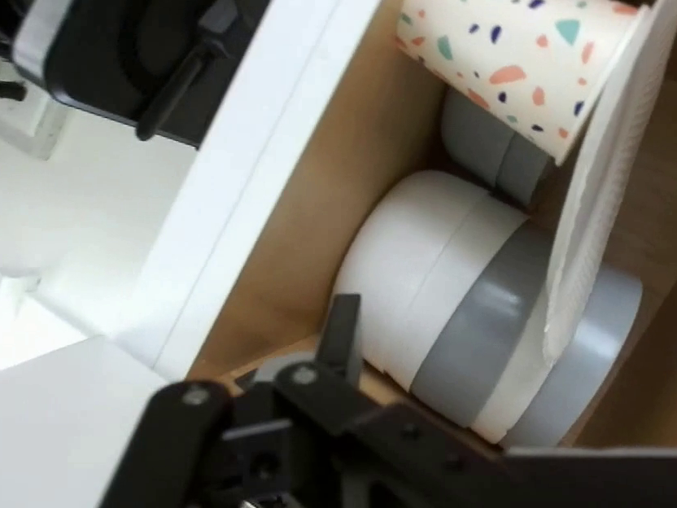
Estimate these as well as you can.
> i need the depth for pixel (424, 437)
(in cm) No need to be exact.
9 centimeters
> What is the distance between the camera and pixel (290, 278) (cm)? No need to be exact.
39 centimeters
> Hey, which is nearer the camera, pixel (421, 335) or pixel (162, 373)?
pixel (162, 373)
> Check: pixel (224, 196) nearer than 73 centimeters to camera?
yep
